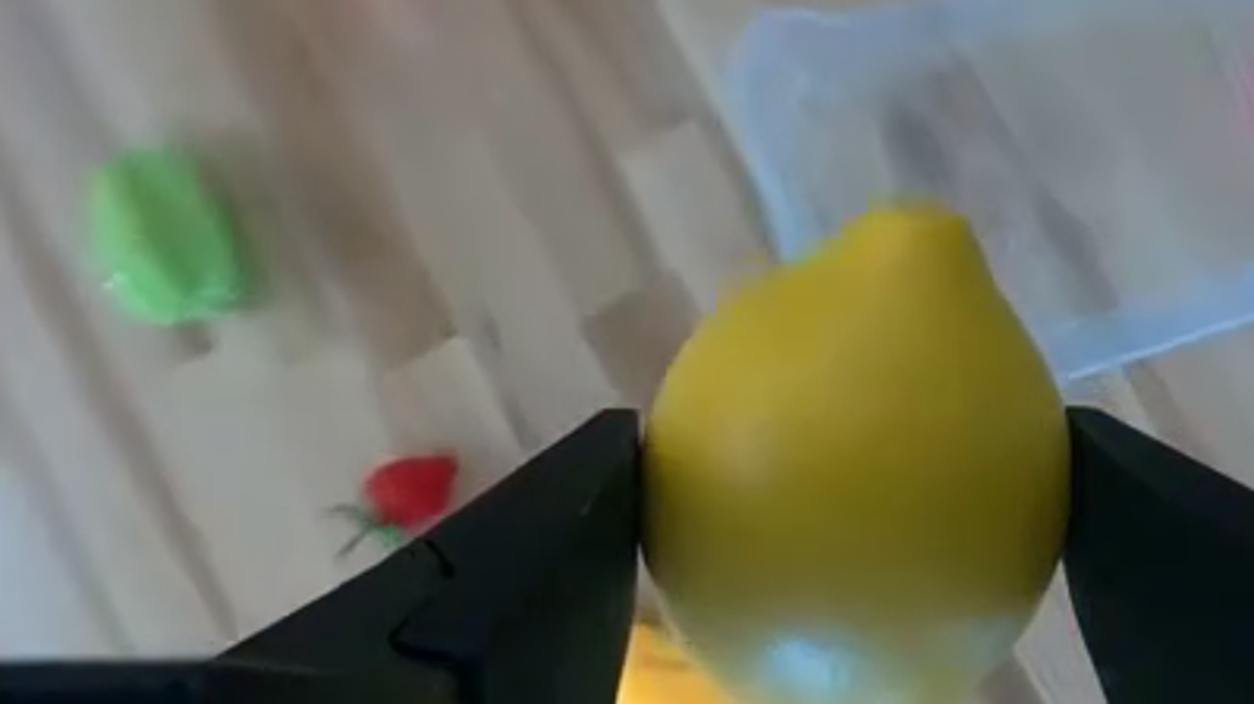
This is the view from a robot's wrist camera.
Input: depth of the small red strawberry at (x=407, y=491)
Measure in cm. No need to be exact. Don't use digits.
Output: Thirty-nine centimetres
Input: Measure the width of the lemon at (x=853, y=460) from the image. Measure in cm. No need to be exact. Don't use digits.
Output: Four centimetres
